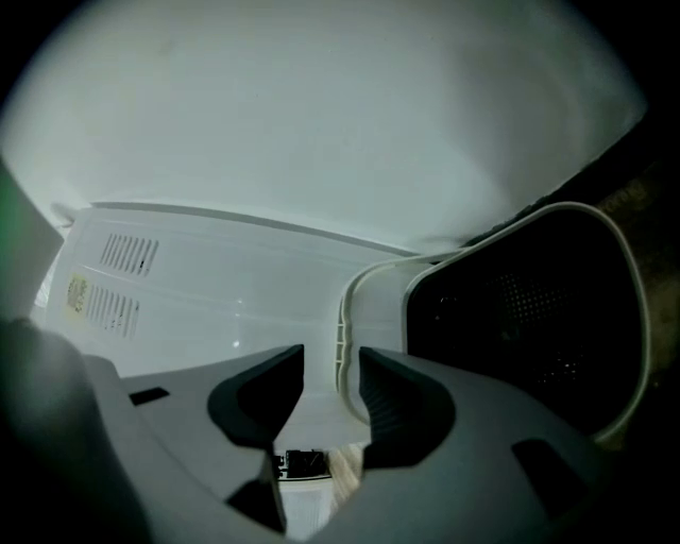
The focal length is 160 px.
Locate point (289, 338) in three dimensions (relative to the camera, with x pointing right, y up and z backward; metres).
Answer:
(-0.055, -0.076, -0.169)

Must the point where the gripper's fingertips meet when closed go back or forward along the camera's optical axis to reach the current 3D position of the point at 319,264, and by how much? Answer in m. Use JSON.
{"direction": "forward", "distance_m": 0.091}

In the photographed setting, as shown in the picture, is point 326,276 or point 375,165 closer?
point 375,165

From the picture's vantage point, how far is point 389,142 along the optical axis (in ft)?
0.308

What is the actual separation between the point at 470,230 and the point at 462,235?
1.3 centimetres

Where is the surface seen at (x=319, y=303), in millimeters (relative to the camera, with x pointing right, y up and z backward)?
(-23, -38, -186)

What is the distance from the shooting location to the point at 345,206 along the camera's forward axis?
0.504 ft

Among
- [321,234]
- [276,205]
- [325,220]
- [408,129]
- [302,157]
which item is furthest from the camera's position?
[321,234]

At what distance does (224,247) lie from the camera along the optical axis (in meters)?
0.163

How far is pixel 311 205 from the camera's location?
0.502 ft

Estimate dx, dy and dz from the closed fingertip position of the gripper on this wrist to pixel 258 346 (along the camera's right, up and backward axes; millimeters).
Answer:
(-79, -29, -47)

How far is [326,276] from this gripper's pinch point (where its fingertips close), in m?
0.102

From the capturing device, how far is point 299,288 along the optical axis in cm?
18.2

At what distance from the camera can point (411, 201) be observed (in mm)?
142

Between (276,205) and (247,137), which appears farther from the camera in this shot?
(276,205)

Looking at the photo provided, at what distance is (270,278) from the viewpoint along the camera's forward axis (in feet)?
0.566

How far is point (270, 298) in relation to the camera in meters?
0.167

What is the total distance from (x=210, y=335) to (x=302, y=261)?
5.11 inches

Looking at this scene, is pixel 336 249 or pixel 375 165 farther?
pixel 336 249

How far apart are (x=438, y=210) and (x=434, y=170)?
5.2 centimetres

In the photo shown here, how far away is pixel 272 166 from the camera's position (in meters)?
0.112

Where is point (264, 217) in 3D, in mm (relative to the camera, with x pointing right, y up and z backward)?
(-85, 61, -167)

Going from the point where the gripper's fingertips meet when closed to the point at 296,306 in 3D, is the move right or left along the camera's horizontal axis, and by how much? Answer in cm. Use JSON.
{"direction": "left", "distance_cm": 4.0}

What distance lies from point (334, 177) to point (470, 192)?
13.2 cm

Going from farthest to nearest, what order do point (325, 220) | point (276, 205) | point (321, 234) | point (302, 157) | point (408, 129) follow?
point (321, 234), point (325, 220), point (276, 205), point (302, 157), point (408, 129)

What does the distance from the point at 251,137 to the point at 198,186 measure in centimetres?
8.4

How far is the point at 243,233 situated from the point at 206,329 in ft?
0.382
